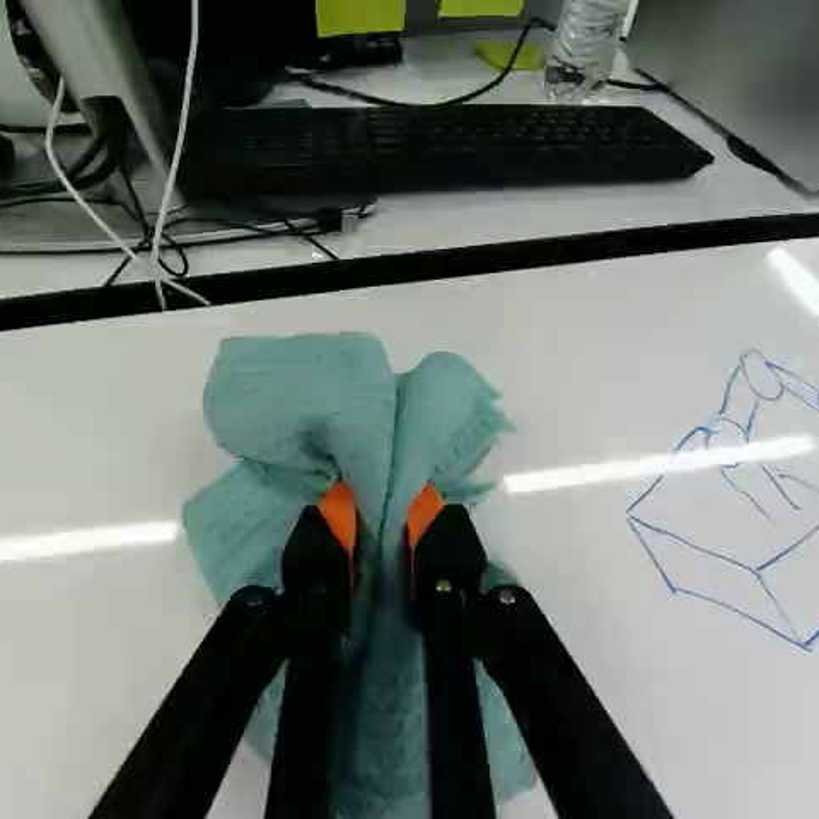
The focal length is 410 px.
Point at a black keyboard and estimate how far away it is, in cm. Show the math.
Location: (453, 149)
Endpoints: (184, 152), (694, 144)
Span in pixels = sqrt((694 - 184)**2 + (152 - 144)**2) = 510 px
Real span ~ 42.9 cm
Distance = focal length * real span / span in pixels = 410 * 42.9 / 510 = 34.5 cm
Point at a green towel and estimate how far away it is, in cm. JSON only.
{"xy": [307, 401], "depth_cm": 17.0}
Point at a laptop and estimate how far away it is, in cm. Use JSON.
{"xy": [766, 77], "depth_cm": 34.9}
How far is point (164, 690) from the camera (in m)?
0.17
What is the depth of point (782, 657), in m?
0.17
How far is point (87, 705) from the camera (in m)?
0.16
